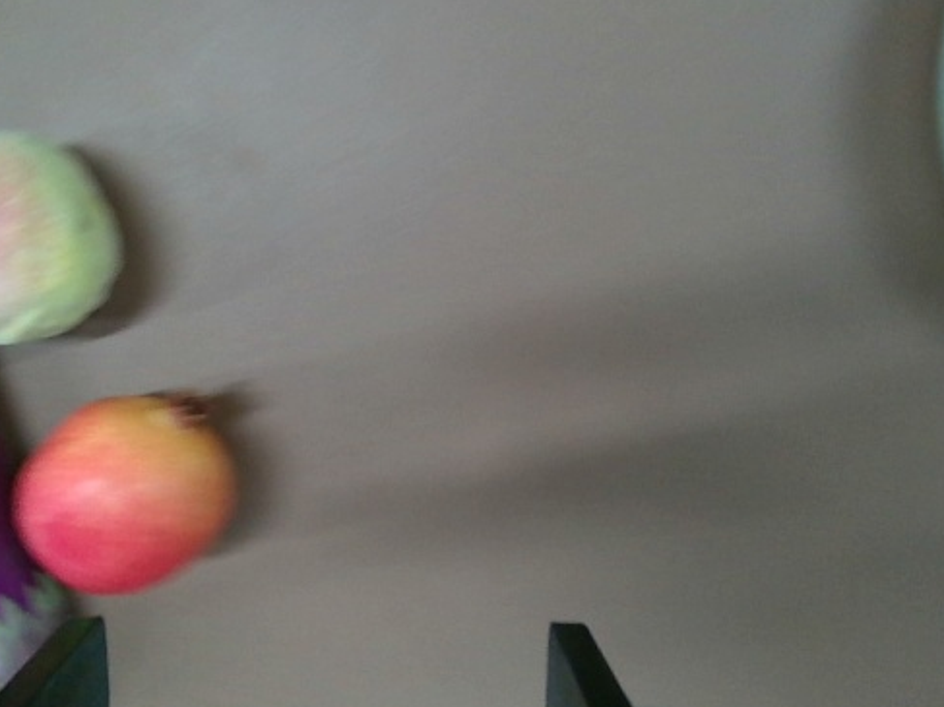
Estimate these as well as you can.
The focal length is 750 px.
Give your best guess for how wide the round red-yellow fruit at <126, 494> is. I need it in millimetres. Approximately 83 mm.
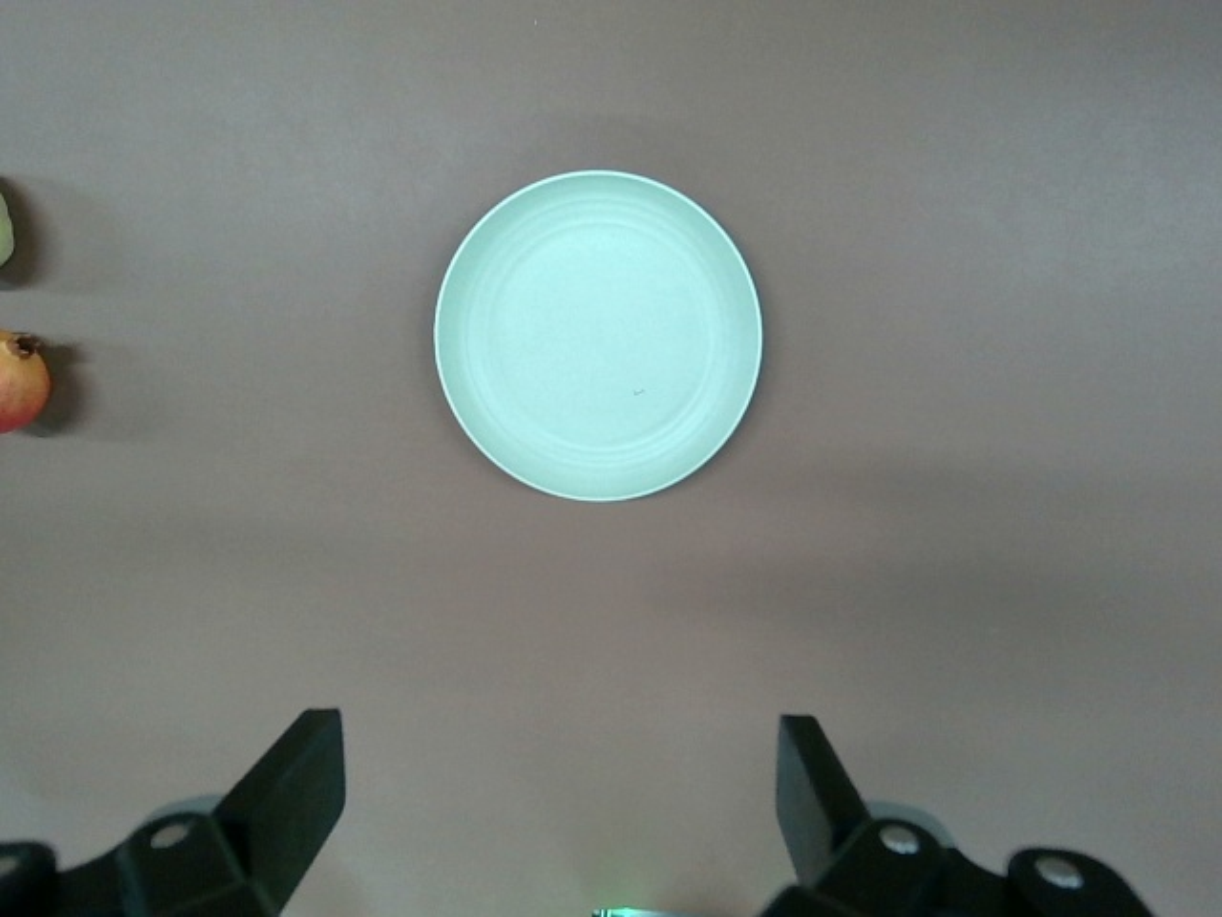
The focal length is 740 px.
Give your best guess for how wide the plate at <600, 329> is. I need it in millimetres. Approximately 223 mm.
